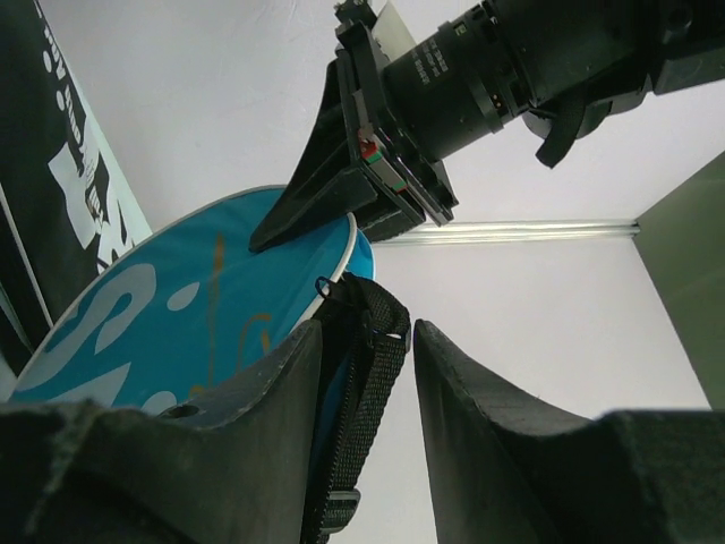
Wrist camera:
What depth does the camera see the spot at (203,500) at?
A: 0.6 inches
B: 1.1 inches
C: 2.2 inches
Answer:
C
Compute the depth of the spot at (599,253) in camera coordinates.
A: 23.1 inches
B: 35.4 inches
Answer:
B
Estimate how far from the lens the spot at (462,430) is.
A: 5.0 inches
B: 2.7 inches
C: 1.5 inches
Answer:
B
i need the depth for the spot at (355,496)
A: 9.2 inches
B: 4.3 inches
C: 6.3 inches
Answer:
C
